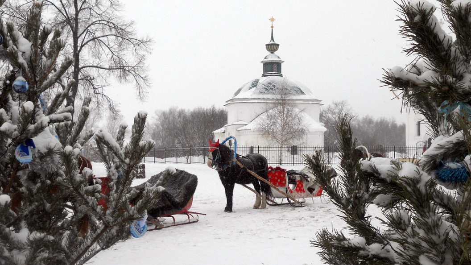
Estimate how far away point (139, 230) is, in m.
2.770
